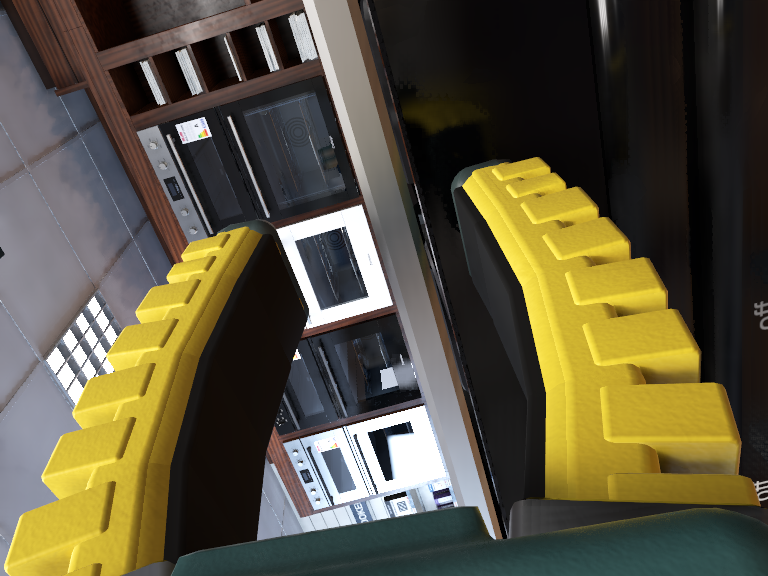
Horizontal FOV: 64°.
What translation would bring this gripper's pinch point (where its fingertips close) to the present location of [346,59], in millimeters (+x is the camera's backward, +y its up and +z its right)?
(21, 38, -5)

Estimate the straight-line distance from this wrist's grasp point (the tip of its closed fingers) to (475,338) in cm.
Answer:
4.8

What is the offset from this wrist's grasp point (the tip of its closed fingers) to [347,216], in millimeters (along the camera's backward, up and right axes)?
(-2898, 350, -180)

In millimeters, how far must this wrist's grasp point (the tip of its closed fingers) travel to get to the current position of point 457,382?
42

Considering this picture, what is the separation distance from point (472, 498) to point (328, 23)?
132 millimetres

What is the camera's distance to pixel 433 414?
0.535ft

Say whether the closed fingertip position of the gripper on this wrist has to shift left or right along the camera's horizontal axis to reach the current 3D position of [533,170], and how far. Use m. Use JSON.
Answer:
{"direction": "right", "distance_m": 0.032}

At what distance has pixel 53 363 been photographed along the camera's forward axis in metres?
2.422

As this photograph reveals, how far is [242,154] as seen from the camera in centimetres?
281.1

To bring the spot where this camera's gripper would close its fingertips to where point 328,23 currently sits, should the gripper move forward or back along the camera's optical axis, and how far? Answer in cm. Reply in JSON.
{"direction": "back", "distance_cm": 2.4}

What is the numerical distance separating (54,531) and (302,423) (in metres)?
3.648

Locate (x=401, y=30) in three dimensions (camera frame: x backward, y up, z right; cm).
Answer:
(-13.4, 5.7, 0.4)

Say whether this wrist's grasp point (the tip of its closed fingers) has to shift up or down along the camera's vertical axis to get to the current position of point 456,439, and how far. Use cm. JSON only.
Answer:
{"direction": "down", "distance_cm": 4.8}

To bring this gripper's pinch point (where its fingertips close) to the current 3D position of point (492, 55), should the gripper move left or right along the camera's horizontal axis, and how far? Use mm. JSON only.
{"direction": "right", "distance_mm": 27}

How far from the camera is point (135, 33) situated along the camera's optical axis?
10.340 ft

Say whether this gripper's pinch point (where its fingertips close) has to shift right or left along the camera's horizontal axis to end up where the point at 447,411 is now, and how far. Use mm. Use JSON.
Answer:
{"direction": "right", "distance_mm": 19}

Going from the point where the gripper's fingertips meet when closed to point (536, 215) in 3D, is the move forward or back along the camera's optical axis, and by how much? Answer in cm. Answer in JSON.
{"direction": "back", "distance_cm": 3.3}

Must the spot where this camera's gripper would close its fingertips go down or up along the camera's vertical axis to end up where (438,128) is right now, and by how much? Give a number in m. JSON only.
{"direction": "up", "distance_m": 0.031}

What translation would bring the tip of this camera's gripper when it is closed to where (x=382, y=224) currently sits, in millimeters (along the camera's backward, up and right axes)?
(5, 7, 2)
